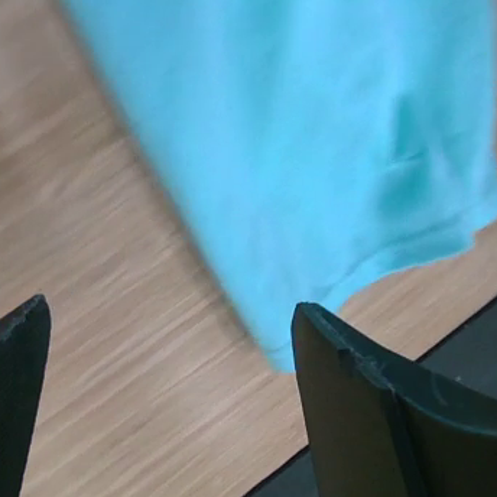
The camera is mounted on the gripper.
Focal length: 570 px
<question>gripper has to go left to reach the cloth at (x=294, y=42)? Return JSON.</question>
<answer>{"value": false}</answer>
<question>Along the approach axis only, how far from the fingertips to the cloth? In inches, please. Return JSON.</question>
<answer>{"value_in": 4.8}</answer>
